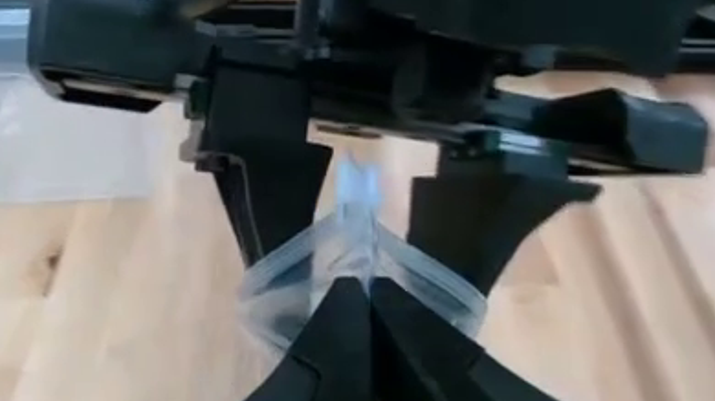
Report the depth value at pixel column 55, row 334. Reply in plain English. Pixel column 55, row 334 sits about 31.8 cm away.
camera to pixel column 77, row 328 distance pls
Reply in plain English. I'd say 32.2 cm.
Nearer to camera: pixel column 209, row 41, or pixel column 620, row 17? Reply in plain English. That's pixel column 620, row 17.
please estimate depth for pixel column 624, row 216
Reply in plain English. It's 41.7 cm away.
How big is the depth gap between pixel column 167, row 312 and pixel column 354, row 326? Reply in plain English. 25.2 cm behind.
